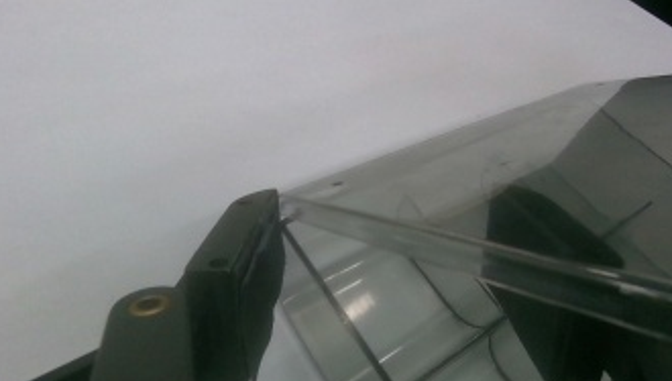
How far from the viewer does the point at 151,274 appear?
16.6 centimetres

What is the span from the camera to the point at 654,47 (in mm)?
402

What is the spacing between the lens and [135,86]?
22.6 cm

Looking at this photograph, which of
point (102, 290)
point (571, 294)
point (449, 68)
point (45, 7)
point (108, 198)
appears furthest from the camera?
point (449, 68)

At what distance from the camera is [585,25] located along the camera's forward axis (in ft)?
1.303

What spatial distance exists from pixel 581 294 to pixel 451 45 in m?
0.281

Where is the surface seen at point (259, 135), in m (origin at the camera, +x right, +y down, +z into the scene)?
(-0.038, -0.028, 0.223)

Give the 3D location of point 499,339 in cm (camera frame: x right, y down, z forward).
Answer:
(6.7, 6.1, 17.8)

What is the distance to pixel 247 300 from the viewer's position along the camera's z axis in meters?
0.076

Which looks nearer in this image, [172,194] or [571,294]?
[571,294]

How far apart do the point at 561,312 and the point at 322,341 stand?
0.106 metres

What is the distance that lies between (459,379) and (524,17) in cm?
33.0

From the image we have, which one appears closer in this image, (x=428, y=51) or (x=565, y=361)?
(x=565, y=361)

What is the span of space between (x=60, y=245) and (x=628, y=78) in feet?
1.320

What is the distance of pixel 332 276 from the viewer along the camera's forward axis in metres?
0.181

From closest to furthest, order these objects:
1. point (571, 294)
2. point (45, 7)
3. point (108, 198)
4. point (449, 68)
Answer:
point (571, 294)
point (108, 198)
point (45, 7)
point (449, 68)

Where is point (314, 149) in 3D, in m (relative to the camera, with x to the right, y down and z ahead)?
(-0.011, -0.021, 0.225)

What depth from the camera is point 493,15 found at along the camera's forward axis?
0.368m

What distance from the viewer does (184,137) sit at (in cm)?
21.1

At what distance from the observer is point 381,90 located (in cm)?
26.8

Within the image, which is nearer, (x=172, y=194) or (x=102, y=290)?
(x=102, y=290)

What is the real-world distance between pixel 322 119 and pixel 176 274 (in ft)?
0.375
